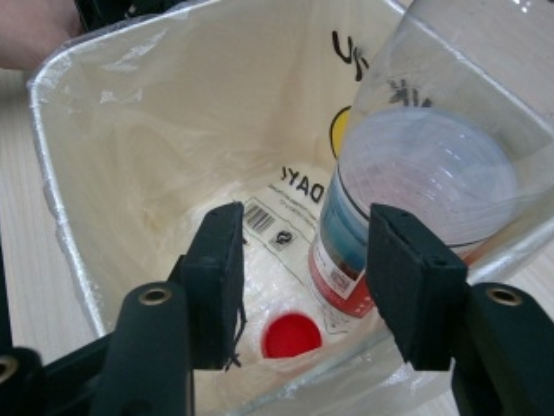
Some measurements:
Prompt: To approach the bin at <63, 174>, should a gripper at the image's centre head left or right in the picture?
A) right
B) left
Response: B)

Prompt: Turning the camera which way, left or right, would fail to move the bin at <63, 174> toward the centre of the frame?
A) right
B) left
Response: A)

